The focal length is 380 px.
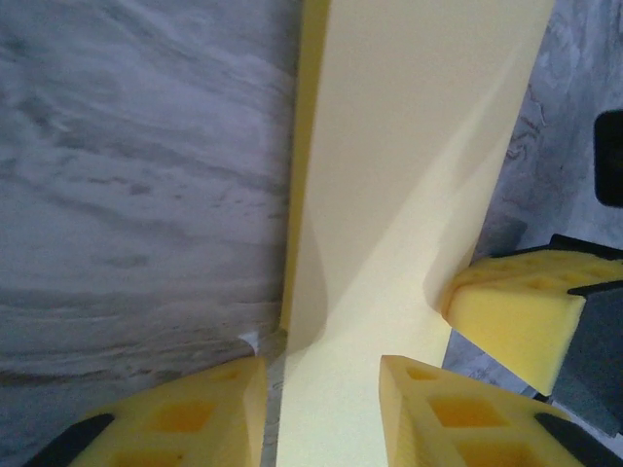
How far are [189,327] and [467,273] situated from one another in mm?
110

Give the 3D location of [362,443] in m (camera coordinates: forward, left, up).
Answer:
(0.145, -0.018, -0.080)

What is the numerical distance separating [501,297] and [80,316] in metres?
0.121

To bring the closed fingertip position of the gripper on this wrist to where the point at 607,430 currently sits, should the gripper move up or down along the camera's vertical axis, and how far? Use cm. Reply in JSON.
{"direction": "down", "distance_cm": 3.2}

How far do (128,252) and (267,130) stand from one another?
32 mm

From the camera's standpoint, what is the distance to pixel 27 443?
63 millimetres

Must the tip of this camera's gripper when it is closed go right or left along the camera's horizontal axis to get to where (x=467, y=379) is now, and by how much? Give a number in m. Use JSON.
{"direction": "right", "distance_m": 0.029}

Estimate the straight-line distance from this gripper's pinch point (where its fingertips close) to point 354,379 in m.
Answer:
0.035

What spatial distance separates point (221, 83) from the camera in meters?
0.062

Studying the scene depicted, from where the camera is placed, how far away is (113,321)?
6.5cm

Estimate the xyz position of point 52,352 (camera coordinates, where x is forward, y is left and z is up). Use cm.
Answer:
(6.0, 4.2, -1.9)

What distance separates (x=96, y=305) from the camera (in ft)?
0.204

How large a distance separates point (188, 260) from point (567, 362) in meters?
0.121

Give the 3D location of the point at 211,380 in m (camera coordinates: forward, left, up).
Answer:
(0.077, 0.021, -0.030)

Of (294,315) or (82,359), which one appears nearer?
(82,359)

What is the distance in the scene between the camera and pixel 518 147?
14.6 centimetres

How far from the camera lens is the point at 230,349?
0.086 metres

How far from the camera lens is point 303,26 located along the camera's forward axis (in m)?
0.068

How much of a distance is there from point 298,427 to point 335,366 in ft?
0.071

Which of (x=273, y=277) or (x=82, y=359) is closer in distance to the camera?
(x=82, y=359)

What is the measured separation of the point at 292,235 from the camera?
3.32 inches

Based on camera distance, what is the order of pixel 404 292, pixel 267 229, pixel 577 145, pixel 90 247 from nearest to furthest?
pixel 90 247, pixel 267 229, pixel 404 292, pixel 577 145

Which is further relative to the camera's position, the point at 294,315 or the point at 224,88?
the point at 294,315

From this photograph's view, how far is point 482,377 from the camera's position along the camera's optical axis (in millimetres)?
235

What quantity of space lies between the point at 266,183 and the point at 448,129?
2.36 inches

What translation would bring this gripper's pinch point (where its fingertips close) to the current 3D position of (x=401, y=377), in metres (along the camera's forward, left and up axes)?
(-0.016, -0.016, 0.006)

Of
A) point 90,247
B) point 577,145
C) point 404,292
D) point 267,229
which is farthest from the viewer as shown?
point 577,145
